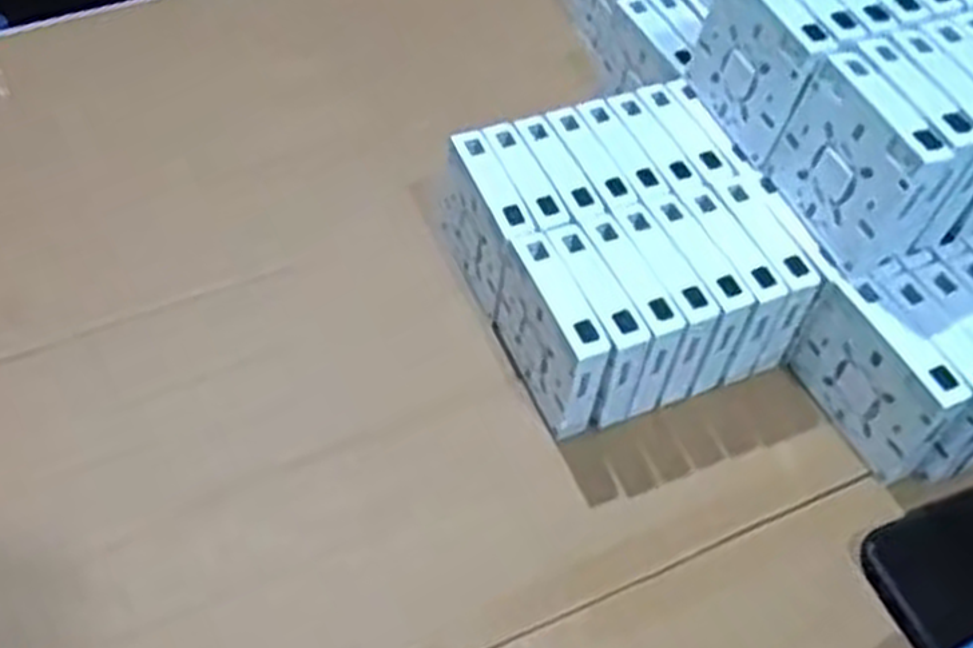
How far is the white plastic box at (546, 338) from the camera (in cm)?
57.6
